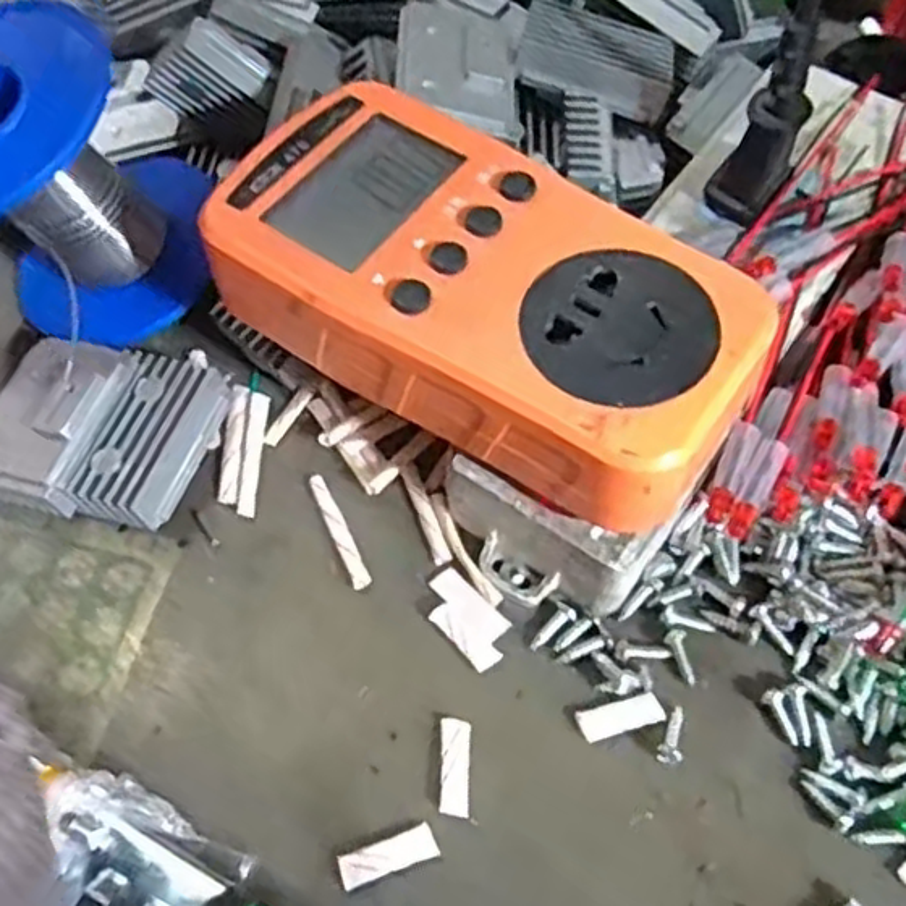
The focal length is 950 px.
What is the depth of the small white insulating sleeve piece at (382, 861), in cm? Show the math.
Opposite edges: (339, 875), (434, 837)
Actual size ≈ 2.3 cm
Apparent size = √((434 - 339)² + (875 - 837)²) = 102 px
Distance = focal length × actual size / apparent size = 950 × 2.3 / 102 = 21.4 cm
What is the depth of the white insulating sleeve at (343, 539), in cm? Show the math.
Opposite edges: (313, 474), (365, 589)
Actual size ≈ 3.3 cm
Apparent size = √((365 - 313)² + (589 - 474)²) = 126 px
Distance = focal length × actual size / apparent size = 950 × 3.3 / 126 = 24.9 cm
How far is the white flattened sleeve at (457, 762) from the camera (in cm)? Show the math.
Opposite edges: (455, 718), (454, 817)
Actual size ≈ 2.3 cm
Apparent size = √((455 - 454)² + (817 - 718)²) = 99 px
Distance = focal length × actual size / apparent size = 950 × 2.3 / 99 = 22.1 cm
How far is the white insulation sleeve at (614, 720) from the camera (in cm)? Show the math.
Opposite edges: (578, 729), (661, 704)
Actual size ≈ 2.1 cm
Apparent size = √((661 - 578)² + (729 - 704)²) = 87 px
Distance = focal length × actual size / apparent size = 950 × 2.1 / 87 = 22.9 cm
